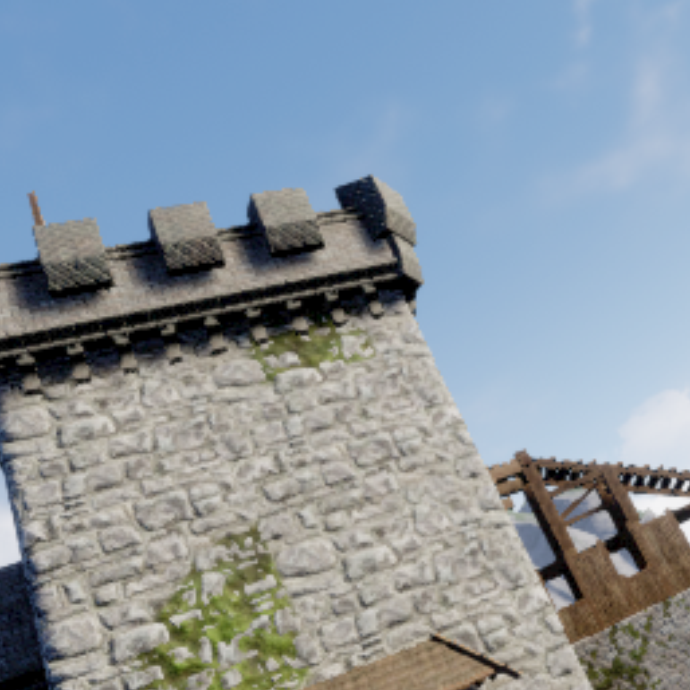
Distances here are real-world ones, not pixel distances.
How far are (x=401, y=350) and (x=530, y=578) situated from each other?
6.66 m

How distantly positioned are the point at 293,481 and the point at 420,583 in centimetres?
365

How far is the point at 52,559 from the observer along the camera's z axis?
60.4 feet

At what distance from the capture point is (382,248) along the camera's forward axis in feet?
76.3

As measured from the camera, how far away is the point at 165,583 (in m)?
18.2

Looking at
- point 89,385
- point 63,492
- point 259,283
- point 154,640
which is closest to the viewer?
point 154,640

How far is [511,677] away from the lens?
17252mm

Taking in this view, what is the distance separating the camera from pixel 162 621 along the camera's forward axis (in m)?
17.7

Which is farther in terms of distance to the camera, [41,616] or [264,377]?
[264,377]

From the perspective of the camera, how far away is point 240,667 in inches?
680

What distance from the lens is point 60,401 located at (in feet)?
67.4

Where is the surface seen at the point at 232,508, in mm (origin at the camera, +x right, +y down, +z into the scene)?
(-2288, 3627, 19232)

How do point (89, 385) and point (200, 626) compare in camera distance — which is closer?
point (200, 626)

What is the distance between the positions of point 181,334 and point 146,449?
3177 mm

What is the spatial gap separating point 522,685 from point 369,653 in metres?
3.26

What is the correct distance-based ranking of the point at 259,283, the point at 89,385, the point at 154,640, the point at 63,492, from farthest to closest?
the point at 259,283, the point at 89,385, the point at 63,492, the point at 154,640

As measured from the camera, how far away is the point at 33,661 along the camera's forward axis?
19633 millimetres

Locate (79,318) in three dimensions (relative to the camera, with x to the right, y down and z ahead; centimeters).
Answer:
(-580, -48, 2128)

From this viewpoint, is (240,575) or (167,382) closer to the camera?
(240,575)

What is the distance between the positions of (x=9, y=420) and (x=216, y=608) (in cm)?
622

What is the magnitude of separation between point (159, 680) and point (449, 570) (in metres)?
6.13

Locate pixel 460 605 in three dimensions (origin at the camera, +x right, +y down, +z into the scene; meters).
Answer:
(2.53, 5.69, 18.13)

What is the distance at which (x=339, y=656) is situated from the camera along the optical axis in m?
17.4
